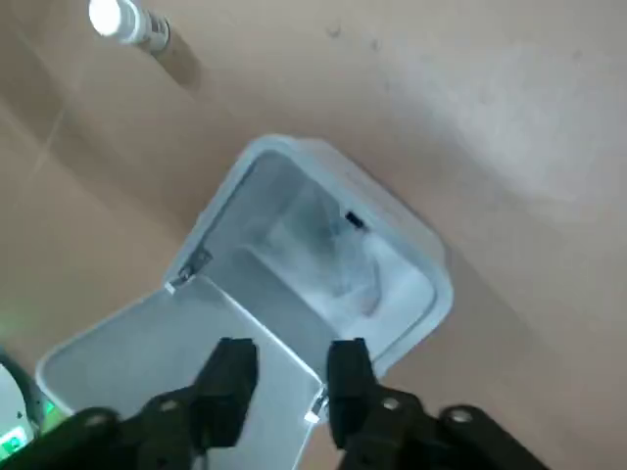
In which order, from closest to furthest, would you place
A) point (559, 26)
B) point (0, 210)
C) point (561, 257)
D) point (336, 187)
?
point (336, 187) → point (559, 26) → point (561, 257) → point (0, 210)

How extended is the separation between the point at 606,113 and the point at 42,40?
0.507 metres

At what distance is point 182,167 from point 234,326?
0.185 meters

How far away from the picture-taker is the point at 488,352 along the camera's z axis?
0.326 metres

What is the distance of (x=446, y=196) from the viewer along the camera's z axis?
305 millimetres

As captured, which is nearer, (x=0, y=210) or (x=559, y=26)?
(x=559, y=26)

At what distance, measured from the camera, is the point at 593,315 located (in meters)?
0.295

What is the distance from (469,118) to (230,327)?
234 millimetres

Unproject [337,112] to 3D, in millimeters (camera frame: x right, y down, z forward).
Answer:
(17, -106, 315)

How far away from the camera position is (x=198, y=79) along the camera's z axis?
343 millimetres

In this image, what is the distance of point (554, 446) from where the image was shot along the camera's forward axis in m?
0.328

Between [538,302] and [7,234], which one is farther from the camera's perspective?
[7,234]

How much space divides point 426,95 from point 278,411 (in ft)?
0.821

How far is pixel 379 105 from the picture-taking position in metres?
0.304

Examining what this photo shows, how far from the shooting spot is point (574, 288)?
0.294 meters

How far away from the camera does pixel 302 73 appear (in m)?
0.315

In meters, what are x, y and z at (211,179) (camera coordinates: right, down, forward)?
(-0.101, -0.057, 0.364)
